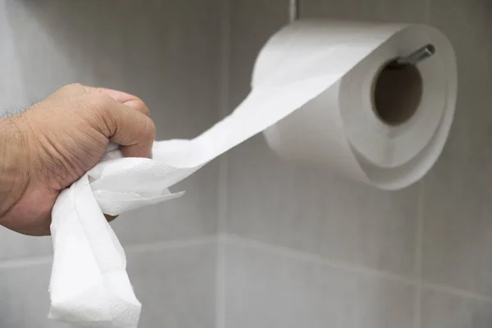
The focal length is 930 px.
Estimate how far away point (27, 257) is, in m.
0.710
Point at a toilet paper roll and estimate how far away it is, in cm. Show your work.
Location: (364, 98)
Opposite edges: (256, 64), (449, 126)
Span in the image = √((449 − 256)² + (126 − 64)²) = 203 px
True span ≈ 13.0 cm
Distance from the camera = focal length × true span ÷ span in the image = 930 × 13.0 ÷ 203 = 59.6 cm
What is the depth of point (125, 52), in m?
0.758
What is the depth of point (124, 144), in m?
0.547
